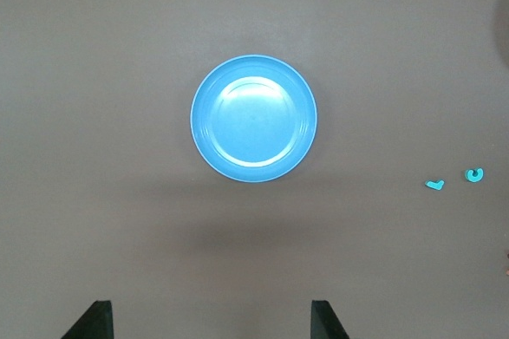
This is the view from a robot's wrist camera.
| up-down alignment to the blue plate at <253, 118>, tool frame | Up 0.13 m. |
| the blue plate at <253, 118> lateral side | Right. |
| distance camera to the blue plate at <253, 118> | 0.54 m. |
